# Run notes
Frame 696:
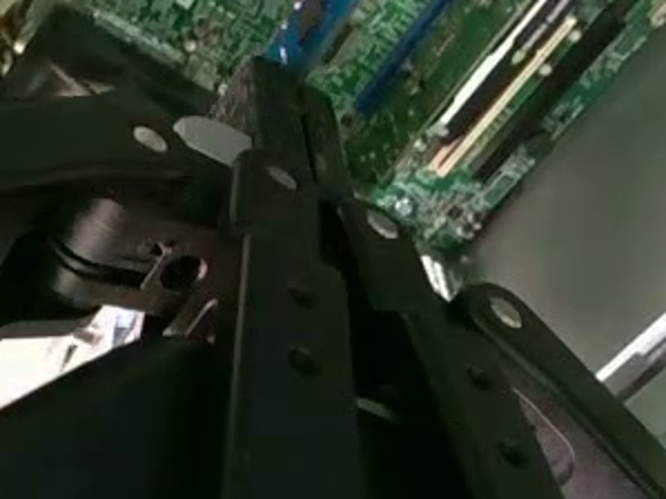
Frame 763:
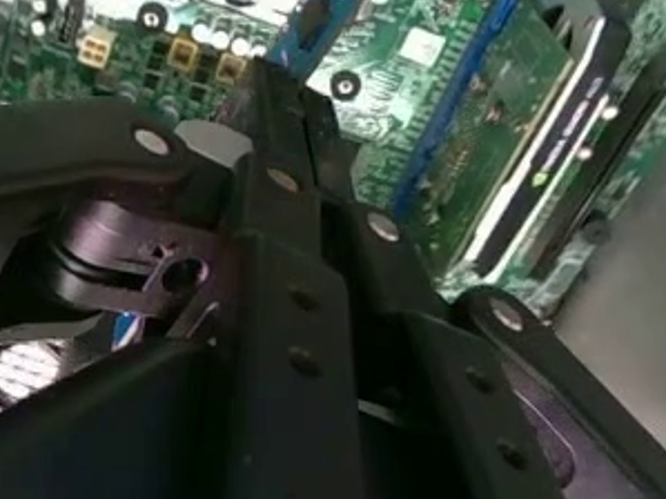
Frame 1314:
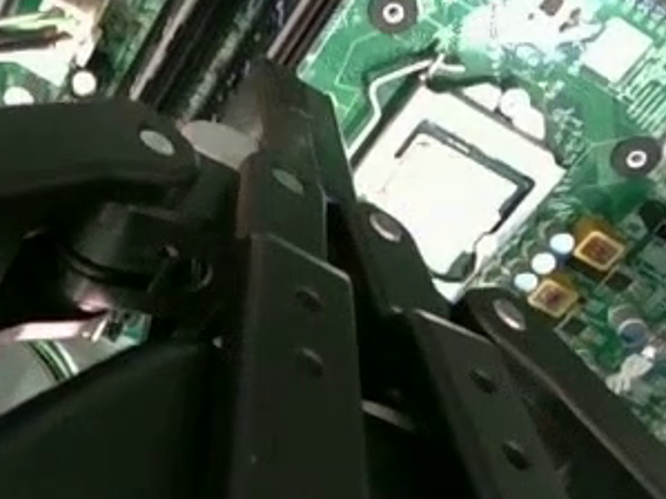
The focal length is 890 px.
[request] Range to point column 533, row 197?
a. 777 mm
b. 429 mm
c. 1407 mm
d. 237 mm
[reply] d
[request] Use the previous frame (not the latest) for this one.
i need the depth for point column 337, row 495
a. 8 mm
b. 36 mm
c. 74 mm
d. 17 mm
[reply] c
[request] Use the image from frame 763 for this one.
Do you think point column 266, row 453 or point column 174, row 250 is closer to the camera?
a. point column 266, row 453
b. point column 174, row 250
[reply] a
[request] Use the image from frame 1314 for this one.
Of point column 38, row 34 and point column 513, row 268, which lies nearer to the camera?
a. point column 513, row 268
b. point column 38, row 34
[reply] b
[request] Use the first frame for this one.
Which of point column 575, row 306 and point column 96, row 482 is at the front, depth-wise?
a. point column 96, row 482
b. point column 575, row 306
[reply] a
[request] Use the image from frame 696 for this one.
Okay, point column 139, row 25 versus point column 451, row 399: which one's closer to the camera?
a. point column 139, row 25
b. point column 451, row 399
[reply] b
